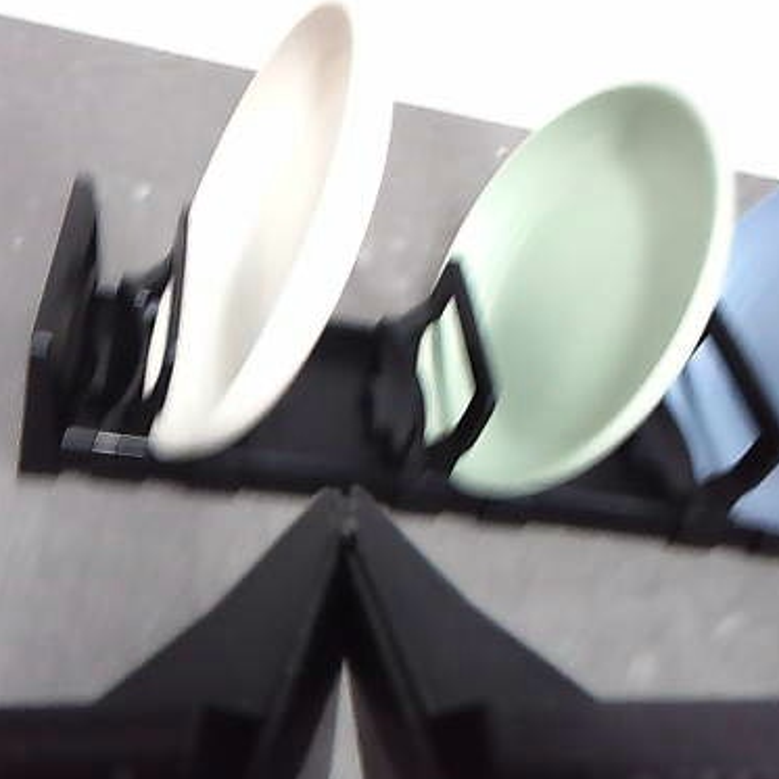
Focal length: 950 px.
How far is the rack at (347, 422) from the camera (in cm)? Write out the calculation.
Physical size: about 12.7 cm
Edge pixels: (427, 511), (455, 264)
Size in the image = sqrt((455 - 427)^2 + (511 - 264)^2) = 249 px
Depth = focal length * physical size / size in the image = 950 * 12.7 / 249 = 48.5 cm
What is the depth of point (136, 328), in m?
0.456
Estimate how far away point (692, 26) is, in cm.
75.6
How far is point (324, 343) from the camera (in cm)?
50.8
